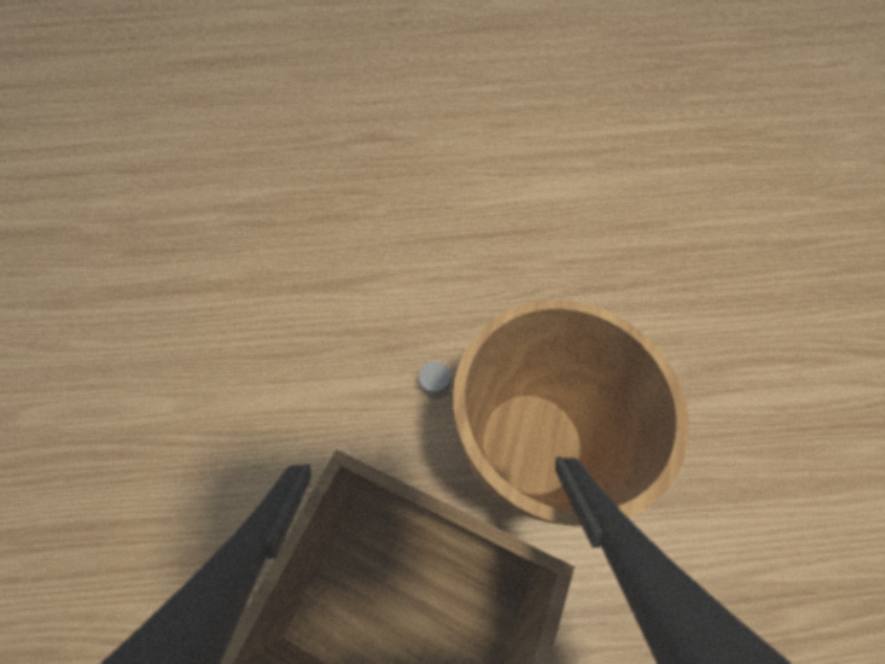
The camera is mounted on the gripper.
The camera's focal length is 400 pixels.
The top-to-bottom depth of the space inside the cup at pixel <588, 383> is 7 cm.
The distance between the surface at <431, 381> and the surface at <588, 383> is 8 cm.
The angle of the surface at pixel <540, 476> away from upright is 90°.
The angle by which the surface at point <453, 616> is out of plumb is 90°.
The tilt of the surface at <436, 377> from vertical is 89°.
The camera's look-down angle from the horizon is 63°.
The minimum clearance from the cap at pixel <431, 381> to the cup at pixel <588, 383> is 2 cm.
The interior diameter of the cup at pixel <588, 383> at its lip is 7 cm.
